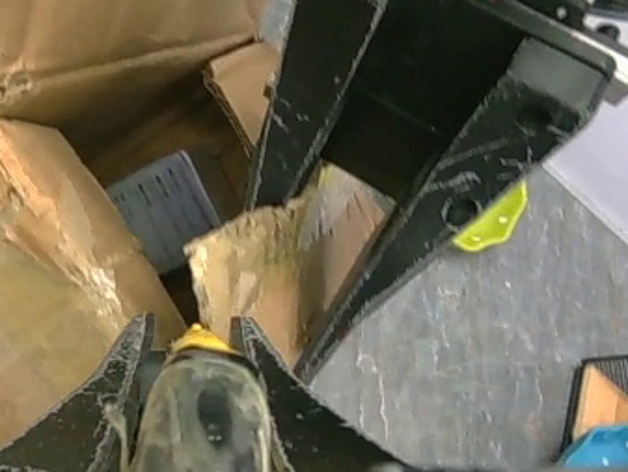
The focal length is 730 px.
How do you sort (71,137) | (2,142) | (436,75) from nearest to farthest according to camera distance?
(2,142)
(436,75)
(71,137)

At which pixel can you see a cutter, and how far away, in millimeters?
(192, 459), 76 millimeters

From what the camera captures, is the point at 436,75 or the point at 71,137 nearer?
the point at 436,75

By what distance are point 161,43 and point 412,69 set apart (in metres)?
0.074

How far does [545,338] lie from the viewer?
71.0cm

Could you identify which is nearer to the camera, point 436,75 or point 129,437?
point 129,437

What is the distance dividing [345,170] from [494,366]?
1.501 feet

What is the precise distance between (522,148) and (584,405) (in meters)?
0.581

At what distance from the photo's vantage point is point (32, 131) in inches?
7.10

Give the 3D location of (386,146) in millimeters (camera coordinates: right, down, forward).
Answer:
(21, -27, 225)

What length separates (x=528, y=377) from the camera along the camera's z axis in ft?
2.232

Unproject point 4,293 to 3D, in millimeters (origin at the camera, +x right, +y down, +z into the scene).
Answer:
(-78, 15, 174)

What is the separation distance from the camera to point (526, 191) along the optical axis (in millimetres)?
752

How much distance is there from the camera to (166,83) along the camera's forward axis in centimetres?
23.9

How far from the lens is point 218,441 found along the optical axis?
0.260 feet

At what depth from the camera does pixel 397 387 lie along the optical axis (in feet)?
1.900

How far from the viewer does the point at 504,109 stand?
0.175 meters

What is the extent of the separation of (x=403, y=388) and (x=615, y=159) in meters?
0.419
